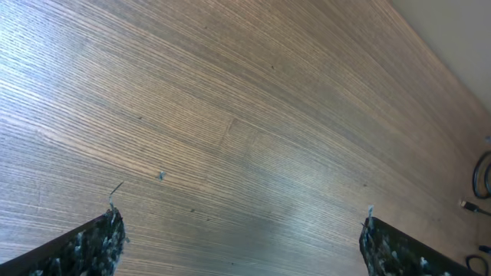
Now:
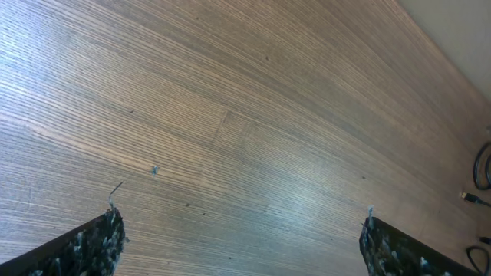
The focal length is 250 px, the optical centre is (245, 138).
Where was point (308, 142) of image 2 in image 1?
[311, 150]
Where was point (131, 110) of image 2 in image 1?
[139, 117]
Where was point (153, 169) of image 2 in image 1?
[160, 174]
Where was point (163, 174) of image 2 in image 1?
[169, 179]
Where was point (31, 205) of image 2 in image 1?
[39, 209]
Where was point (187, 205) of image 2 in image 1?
[192, 210]
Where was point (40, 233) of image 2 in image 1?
[48, 236]
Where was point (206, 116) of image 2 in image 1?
[213, 123]
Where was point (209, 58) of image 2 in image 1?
[217, 66]
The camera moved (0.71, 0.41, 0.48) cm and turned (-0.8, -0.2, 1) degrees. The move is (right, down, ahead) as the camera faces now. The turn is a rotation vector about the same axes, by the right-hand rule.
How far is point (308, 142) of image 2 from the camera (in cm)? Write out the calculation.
Match in image 1: (311, 150)
Lens distortion: small
Corrected for the turn = (311, 150) rotated by (0.8, 0.2, -1) degrees = (312, 145)
Disparity in x = 312 - 308 = 4 px, too small to triangulate
Depth by eye ~ 34.8 cm
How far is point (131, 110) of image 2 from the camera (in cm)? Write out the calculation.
Match in image 1: (139, 117)
Lens distortion: small
Corrected for the turn = (139, 117) rotated by (0.8, 0.2, -1) degrees = (140, 115)
Disparity in x = 140 - 131 = 9 px, too small to triangulate
Depth by eye ~ 24.9 cm
